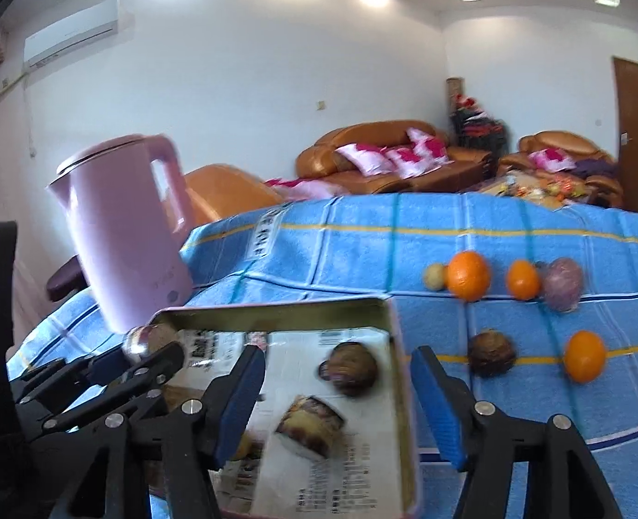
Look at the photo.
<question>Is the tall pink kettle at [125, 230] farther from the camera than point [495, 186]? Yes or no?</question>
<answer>No</answer>
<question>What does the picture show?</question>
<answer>A robot gripper's black jaws reach over a cloth-covered surface with a kettle, fruit and a newspaper-lined tray, in a room with brown sofas.</answer>
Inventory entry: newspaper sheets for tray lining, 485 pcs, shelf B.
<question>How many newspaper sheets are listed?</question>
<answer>485 pcs</answer>
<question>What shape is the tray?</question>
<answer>The tray is rectangular.</answer>
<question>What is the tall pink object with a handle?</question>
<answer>A kettle</answer>
